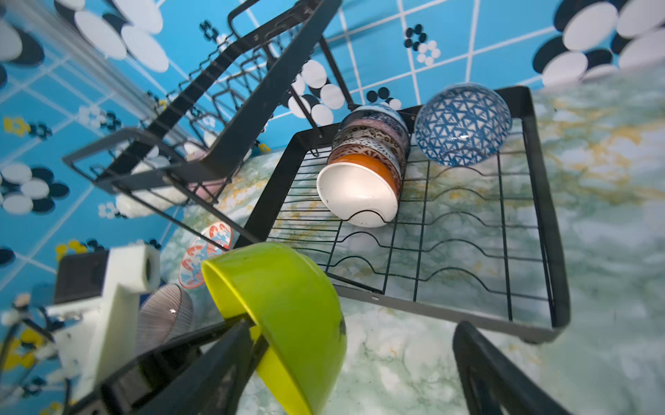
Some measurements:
What's the lateral misalignment of the white bowl seen at (x=352, y=189) relative to the jaws in millimeters?
8 millimetres right
How much further along its pointing direction must the tool tip go to reach the level of the white bowl seen at (x=352, y=189) in millimeters?
272 millimetres
Describe the move, relative to the hand, that would put the fingertips at the blue-and-white bowl seen at (x=462, y=121). I need it in millimeters.
164 millimetres right; 37 millimetres up; 283 millimetres forward
whats the distance to the round lime green bowl seen at (x=264, y=281) from the gripper fingers
I need it in millimeters.
56 millimetres
